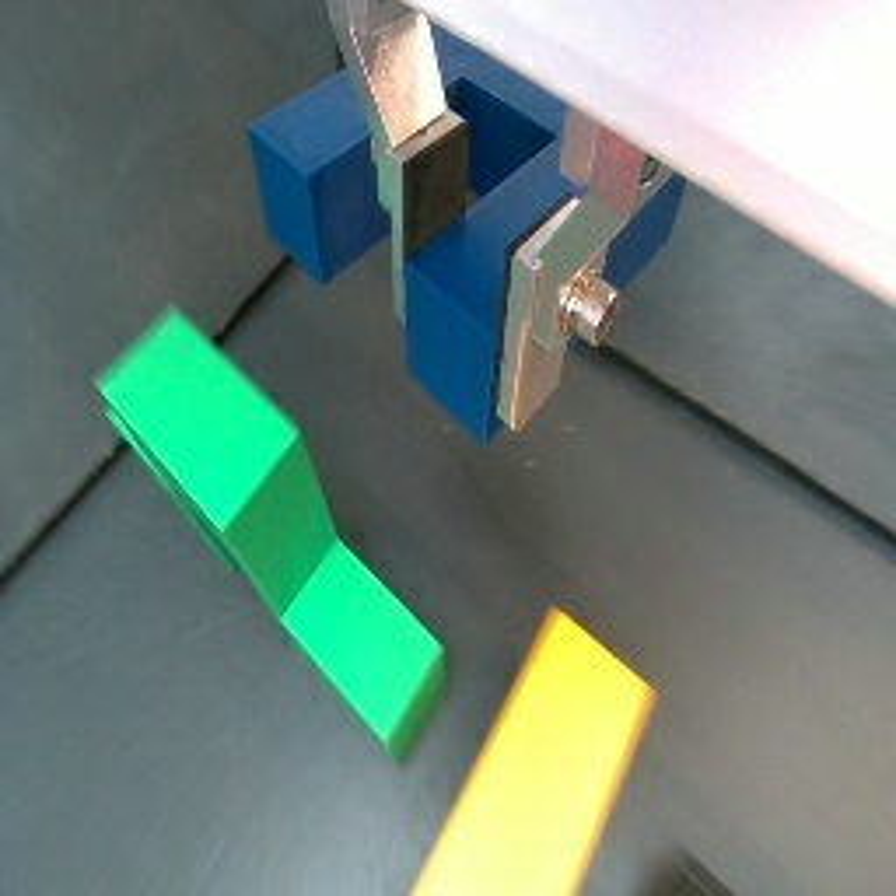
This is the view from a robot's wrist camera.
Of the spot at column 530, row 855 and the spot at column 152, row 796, the spot at column 530, row 855 is higher.
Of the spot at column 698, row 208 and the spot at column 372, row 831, the spot at column 698, row 208 is higher.
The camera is 9 inches above the table.
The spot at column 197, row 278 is 1 inch above the table.
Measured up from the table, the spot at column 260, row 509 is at 4 inches.
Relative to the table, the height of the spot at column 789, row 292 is 2 inches.
